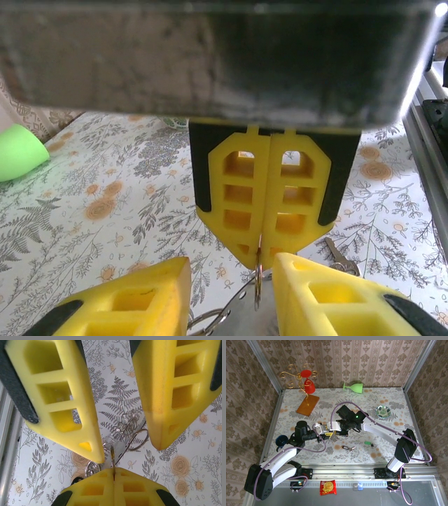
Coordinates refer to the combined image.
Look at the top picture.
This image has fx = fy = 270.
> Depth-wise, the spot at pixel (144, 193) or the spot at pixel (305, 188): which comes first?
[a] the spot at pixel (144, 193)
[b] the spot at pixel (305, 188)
[b]
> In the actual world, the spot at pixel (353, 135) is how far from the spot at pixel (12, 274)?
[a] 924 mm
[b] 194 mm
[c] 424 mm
[c]
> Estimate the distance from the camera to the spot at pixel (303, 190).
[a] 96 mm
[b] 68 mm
[a]
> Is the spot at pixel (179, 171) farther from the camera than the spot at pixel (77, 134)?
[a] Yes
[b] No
[b]
